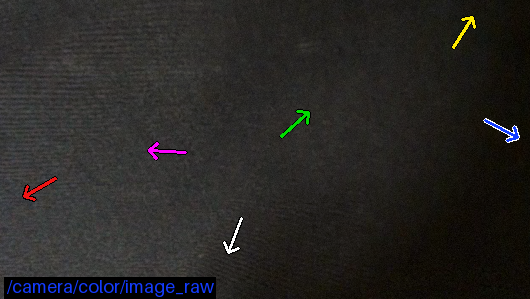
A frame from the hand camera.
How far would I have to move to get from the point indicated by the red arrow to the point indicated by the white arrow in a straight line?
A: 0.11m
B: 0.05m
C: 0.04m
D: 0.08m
C
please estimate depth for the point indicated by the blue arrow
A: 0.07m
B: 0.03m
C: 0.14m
A
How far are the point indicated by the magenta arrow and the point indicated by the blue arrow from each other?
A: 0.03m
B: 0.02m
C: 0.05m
C
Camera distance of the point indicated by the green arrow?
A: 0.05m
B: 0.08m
B
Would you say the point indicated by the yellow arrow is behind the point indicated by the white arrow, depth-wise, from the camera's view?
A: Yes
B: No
B
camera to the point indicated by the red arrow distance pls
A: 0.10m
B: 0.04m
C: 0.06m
A
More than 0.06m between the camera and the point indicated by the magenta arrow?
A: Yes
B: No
A
